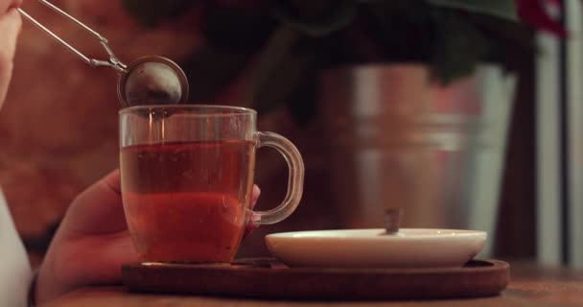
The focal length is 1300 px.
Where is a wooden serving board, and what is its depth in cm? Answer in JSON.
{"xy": [317, 279], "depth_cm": 74.9}
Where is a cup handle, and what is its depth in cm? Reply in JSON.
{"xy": [291, 178], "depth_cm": 90.6}
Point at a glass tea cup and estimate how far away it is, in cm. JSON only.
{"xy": [196, 179], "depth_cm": 85.1}
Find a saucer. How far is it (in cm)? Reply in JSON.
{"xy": [377, 247], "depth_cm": 77.3}
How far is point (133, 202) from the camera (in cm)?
86.9
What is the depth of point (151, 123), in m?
0.858
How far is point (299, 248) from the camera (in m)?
0.800
